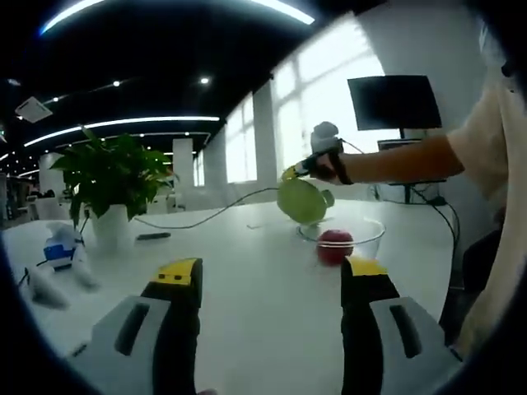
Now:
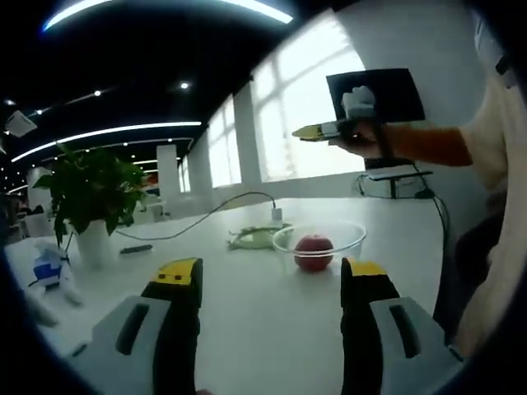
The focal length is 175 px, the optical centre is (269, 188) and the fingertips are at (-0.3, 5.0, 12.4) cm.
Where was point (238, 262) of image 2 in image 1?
[252, 256]
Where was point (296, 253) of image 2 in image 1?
[320, 243]
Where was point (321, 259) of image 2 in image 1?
[342, 251]
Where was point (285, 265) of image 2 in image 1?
[302, 258]
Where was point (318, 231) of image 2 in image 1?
[339, 226]
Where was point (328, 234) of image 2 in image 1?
[348, 229]
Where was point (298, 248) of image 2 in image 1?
[320, 241]
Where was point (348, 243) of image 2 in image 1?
[368, 237]
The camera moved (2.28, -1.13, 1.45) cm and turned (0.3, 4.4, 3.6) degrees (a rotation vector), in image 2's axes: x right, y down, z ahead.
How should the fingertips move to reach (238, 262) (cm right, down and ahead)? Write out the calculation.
In image 1: (252, 256)
Lens distortion: too large to triangulate
Estimated depth ≈ 34.6 cm
Right of the camera ≈ -6.6 cm
Down from the camera ≈ 16.0 cm
From the fingertips = (right, down, depth) - fingertips = (-6.6, 16.0, 34.6) - (-0.3, 5.0, 12.4) = (-6.3, 11.0, 22.2) cm
If I closed now, would that point be between the fingertips? no
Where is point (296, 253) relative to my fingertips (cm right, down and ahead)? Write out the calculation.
In image 1: (320, 243)
Lens distortion: too large to triangulate
Estimated depth ≈ 22.3 cm
Right of the camera ≈ 3.7 cm
Down from the camera ≈ 8.9 cm
From the fingertips = (right, down, depth) - fingertips = (3.7, 8.9, 22.3) - (-0.3, 5.0, 12.4) = (4.0, 3.9, 9.9) cm
If I closed now, would that point be between the fingertips? no
